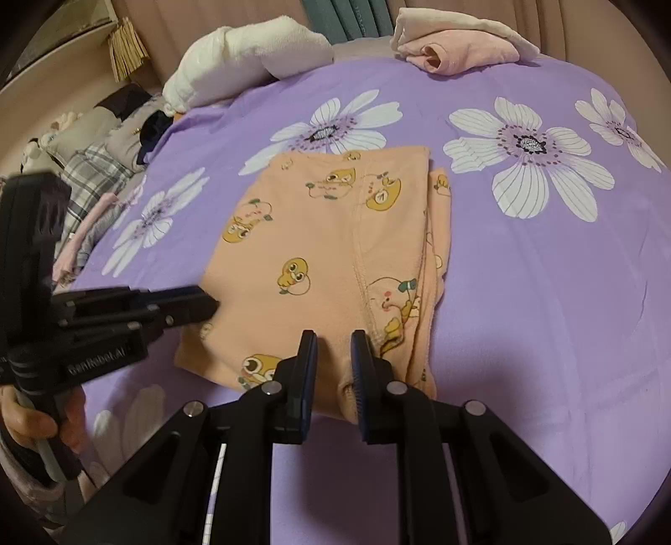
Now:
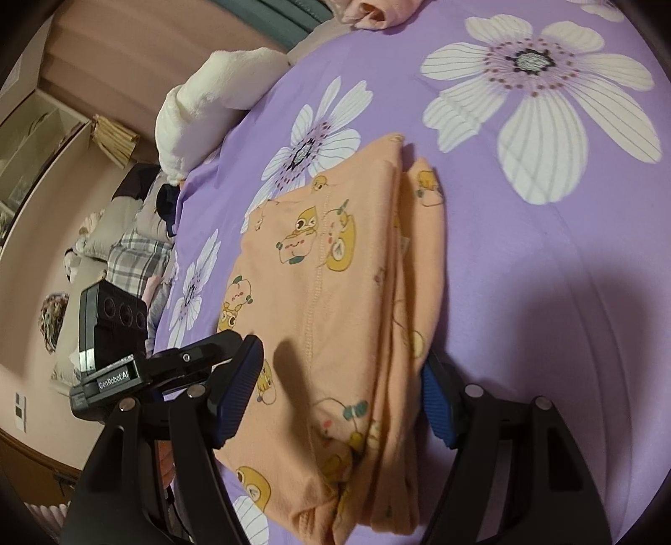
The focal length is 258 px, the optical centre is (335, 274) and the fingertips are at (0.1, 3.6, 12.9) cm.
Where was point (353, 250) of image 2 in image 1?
[396, 200]
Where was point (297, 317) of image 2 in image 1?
[335, 230]
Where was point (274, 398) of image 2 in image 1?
[307, 288]
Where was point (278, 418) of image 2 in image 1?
[311, 305]
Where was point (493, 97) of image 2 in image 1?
[497, 155]
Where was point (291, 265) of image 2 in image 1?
[326, 199]
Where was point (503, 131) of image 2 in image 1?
[498, 175]
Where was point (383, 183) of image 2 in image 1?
[426, 167]
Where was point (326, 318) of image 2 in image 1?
[373, 232]
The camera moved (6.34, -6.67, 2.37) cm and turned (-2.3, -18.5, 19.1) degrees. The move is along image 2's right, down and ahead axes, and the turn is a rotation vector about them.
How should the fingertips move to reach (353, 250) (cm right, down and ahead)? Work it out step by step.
Same point in image 1: (396, 200)
Lens distortion: small
With the camera's turn undone = (396, 200) rotated by (2.3, 18.5, -19.1) degrees = (459, 145)
Shift in x = 459 − 353 = 106 px
Pixels from centre = 459 − 335 = 124 px
Depth = (focal length × move right − pixels from centre × move ahead) / shift = (258 × 6.34 − 124 × 2.37) / 106 = (1635.72 − 293.88) / 106 = 1341.84 / 106 = 12.7 cm
Right of the camera = (x − centre x) × depth / focal length = (353 − 335) × 12.7 / 258 = 0.9 cm
Down from the camera = (y − centre y) × depth / focal length = (250 − 274) × 12.7 / 258 = -1.2 cm
From the fingertips = (right, down, depth) − fingertips = (0.9, -1.2, 12.7) − (0.1, 3.6, 12.9) = (0.8, -4.8, -0.2) cm
Would closing now pinch that exact spot? no
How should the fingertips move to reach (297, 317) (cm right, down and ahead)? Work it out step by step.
Same point in image 1: (335, 230)
Lens distortion: small
With the camera's turn undone = (335, 230) rotated by (2.3, 18.5, -19.1) degrees = (403, 205)
Shift in y = 205 − 317 = -112 px
Pixels from centre = 205 − 274 = -69 px
Depth = (focal length × move down − pixels from centre × move ahead) / shift = (258 × (-6.67) − (-69) × 2.37) / (-112) = (-1720.86 − (-163.53)) / (-112) = -1557.33 / (-112) = 13.9 cm
Right of the camera = (x − centre x) × depth / focal length = (297 − 335) × 13.9 / 258 = -2.0 cm
Down from the camera = (y − centre y) × depth / focal length = (317 − 274) × 13.9 / 258 = 2.3 cm
From the fingertips = (right, down, depth) − fingertips = (-2.0, 2.3, 13.9) − (0.1, 3.6, 12.9) = (-2.1, -1.3, 1.0) cm
Would closing now pinch that exact spot? maybe
